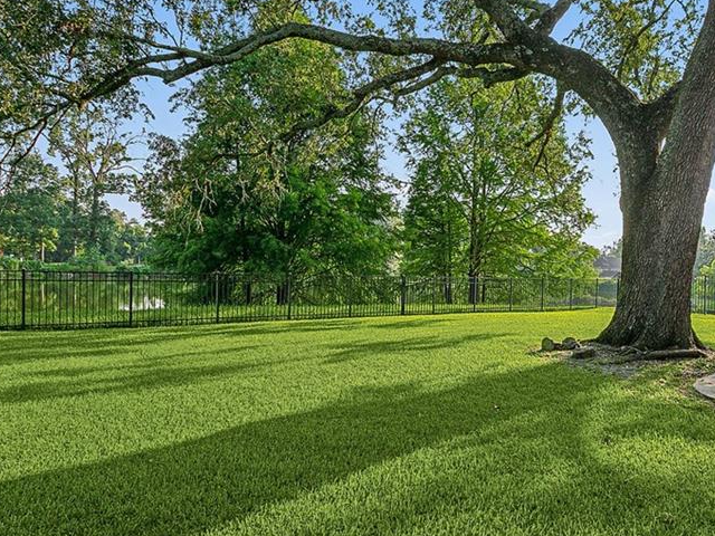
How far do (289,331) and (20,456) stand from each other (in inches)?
285

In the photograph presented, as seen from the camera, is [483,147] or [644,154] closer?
[644,154]

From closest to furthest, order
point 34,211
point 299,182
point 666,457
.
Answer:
point 666,457, point 299,182, point 34,211

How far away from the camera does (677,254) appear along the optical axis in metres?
5.75

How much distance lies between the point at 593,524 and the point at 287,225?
62.2 ft

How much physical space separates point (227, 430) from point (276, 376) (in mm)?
1901

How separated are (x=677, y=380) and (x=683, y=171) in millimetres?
2913

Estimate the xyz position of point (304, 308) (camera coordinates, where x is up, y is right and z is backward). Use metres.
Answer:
(-1.35, -1.61, -15.26)

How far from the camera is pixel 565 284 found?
2103cm

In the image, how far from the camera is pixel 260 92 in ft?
35.4

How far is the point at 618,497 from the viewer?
2.18 metres

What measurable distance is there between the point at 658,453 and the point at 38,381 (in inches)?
240

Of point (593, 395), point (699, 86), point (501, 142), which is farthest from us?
point (501, 142)

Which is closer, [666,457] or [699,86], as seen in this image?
[666,457]

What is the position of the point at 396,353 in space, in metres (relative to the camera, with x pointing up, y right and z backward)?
(-1.33, 0.64, -7.06)

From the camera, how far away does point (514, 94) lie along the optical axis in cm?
1184

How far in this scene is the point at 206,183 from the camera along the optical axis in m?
9.94

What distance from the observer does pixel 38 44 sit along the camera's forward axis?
714 centimetres

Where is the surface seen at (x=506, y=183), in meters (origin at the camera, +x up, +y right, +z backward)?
(4.51, 8.13, -23.94)

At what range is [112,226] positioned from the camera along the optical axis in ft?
177

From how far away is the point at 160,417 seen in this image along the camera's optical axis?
4.01m

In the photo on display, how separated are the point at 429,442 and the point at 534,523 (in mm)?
1163

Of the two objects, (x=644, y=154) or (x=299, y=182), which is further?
(x=299, y=182)
